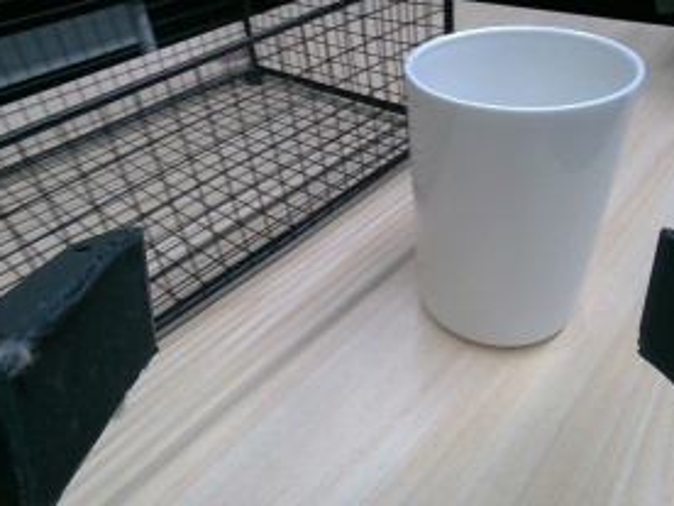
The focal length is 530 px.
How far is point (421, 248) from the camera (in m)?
0.200
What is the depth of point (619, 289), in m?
0.222
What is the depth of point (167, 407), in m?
0.193
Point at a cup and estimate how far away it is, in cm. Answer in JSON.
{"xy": [516, 179], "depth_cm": 15.4}
